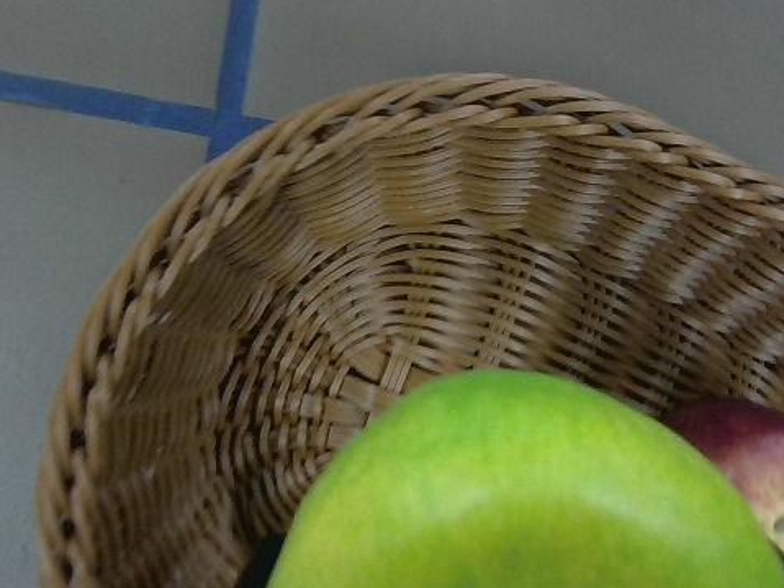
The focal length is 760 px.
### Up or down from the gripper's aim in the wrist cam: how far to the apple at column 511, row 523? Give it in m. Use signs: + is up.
0.023

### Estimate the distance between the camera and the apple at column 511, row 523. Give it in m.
0.121

